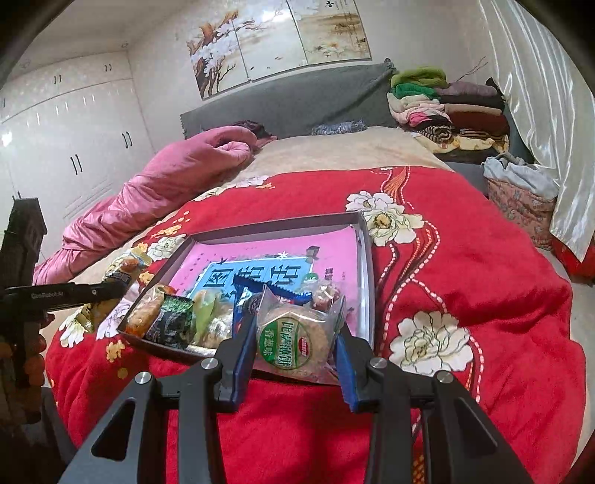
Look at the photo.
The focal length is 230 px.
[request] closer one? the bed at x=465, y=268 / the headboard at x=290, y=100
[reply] The bed
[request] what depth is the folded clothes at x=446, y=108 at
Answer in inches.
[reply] 40.6in
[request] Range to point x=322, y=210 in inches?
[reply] 16.2in
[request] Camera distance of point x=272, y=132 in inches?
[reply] 72.6in
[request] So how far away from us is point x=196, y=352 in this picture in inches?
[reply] 7.6in
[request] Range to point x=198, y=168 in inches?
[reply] 30.4in
